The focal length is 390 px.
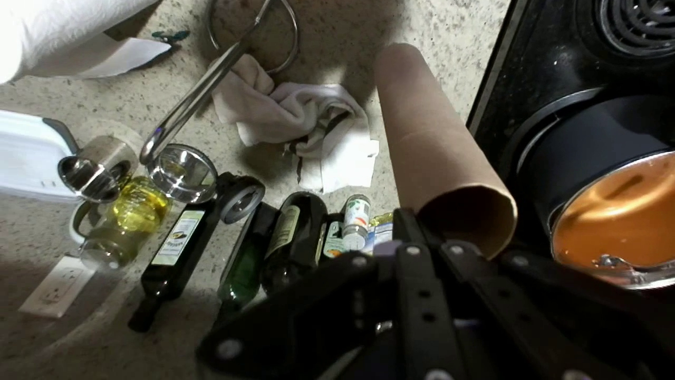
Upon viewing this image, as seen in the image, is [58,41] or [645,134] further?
[645,134]

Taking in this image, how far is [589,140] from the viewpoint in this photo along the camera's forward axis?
0.47 metres

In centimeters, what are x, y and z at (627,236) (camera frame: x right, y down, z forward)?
(42.5, 6.8, 57.5)

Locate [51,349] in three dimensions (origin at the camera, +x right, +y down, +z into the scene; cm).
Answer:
(-43.7, 24.0, 58.8)

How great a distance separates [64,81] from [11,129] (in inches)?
6.78

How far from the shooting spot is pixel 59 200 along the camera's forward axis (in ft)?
2.65

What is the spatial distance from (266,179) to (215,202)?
0.10 metres

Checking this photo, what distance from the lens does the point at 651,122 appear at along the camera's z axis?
0.44m

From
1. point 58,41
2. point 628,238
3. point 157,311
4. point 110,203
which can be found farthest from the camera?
point 110,203

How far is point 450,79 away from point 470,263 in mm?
499

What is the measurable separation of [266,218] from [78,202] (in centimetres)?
40.5

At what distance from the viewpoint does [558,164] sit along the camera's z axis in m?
0.50

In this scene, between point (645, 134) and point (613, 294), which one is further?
point (645, 134)

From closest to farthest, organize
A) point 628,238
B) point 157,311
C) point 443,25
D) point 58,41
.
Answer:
point 58,41
point 443,25
point 628,238
point 157,311

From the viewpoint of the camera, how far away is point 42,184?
799 mm

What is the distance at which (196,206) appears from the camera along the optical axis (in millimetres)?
755

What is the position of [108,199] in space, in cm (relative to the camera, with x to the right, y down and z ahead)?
(-42.4, 1.6, 70.8)

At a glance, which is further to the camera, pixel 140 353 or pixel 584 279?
pixel 140 353

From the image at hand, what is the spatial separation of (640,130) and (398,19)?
320 millimetres

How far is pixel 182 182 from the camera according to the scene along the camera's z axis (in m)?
0.74

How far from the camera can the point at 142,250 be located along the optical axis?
2.366 feet

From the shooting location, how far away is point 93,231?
67.2 cm

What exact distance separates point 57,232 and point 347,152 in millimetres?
589
